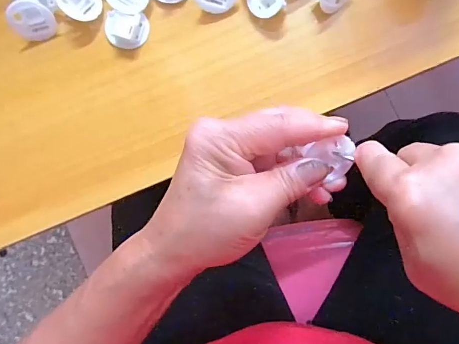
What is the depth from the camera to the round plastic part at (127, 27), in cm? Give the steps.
Opposite edges: (104, 30), (149, 30)
Actual size across the view ≈ 3.5 cm
Size in the image = 149 - 104 = 45 px
Focal length ≈ 400 px
Depth = focal length × actual size / size in the image = 400 × 3.5 / 45 = 31.1 cm
